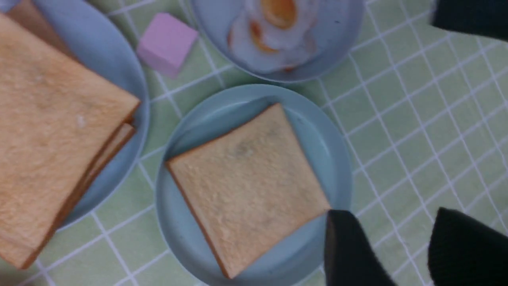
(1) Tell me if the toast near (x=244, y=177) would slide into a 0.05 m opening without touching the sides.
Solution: no
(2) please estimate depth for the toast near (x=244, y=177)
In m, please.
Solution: approx. 0.308 m
